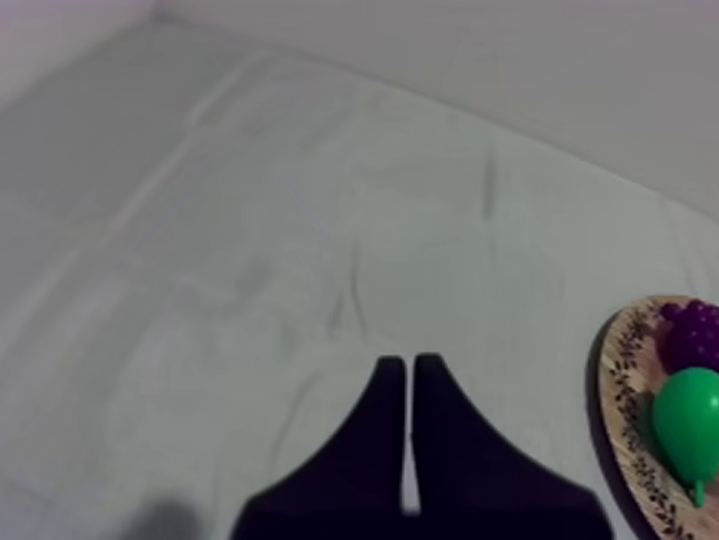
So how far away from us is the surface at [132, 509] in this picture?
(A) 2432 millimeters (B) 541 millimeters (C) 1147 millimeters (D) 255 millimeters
(D)
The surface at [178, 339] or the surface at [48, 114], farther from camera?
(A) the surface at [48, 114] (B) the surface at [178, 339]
(A)
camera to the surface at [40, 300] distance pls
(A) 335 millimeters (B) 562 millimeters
(A)
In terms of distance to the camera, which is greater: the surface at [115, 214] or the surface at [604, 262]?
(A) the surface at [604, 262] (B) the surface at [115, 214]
(A)
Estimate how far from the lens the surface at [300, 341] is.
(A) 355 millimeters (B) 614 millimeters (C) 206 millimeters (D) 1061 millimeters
(A)
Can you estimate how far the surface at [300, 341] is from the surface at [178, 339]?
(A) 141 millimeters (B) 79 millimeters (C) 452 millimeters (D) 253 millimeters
(B)
